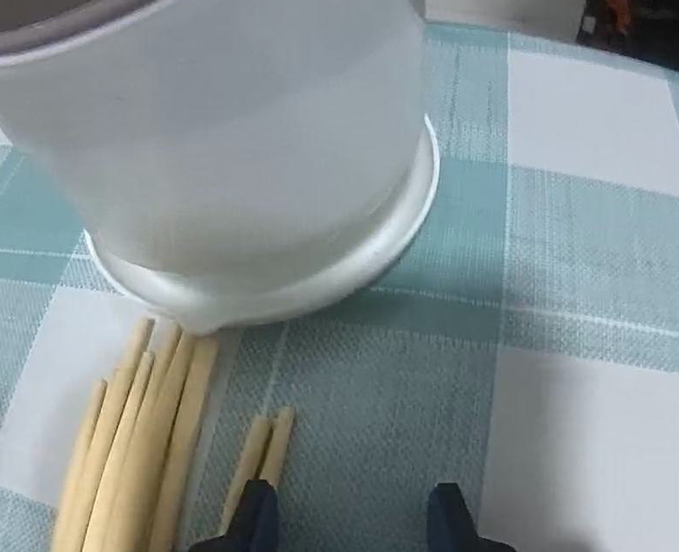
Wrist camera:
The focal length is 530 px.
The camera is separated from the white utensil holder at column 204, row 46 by 7 cm.
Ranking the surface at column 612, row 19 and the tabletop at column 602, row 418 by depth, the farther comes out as the surface at column 612, row 19.
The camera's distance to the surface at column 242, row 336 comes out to 15 cm.
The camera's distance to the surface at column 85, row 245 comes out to 17 cm.
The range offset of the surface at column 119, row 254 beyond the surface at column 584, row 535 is 3 cm.
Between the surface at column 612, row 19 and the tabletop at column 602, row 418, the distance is 95 cm.
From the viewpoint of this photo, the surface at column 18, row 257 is 17 cm away.
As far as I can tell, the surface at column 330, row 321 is 15 cm from the camera.
